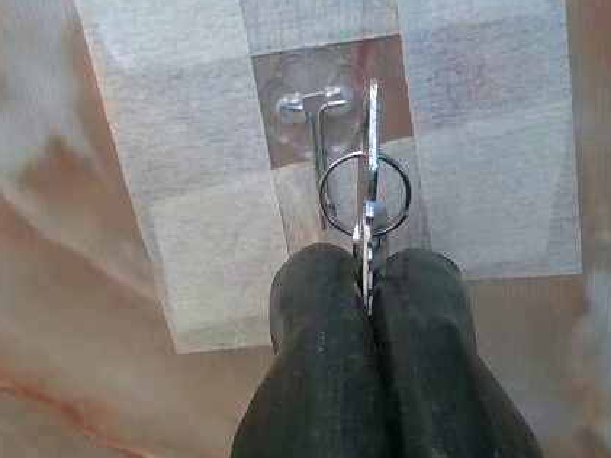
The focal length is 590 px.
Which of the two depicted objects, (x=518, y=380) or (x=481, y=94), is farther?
(x=518, y=380)

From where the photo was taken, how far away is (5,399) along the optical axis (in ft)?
0.529

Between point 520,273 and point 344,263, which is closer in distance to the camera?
point 344,263

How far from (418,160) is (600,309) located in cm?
5.9

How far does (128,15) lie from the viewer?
0.124m

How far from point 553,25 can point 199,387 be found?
120 mm

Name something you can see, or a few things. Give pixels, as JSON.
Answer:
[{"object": "small clear hook", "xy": [314, 107]}]

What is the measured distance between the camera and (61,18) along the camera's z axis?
0.126 metres

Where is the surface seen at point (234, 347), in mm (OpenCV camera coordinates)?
(-18, 30, 150)

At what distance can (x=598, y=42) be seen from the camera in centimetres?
11.9

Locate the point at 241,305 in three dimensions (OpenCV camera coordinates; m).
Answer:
(-0.016, 0.019, 0.145)

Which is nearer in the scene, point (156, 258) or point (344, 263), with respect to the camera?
point (344, 263)

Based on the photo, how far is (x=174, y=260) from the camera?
0.142m

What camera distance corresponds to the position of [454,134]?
0.127 m

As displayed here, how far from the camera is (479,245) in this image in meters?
0.135

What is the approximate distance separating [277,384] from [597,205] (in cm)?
9.3

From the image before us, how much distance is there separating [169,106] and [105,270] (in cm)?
4.4

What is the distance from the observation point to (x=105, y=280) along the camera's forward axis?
146mm
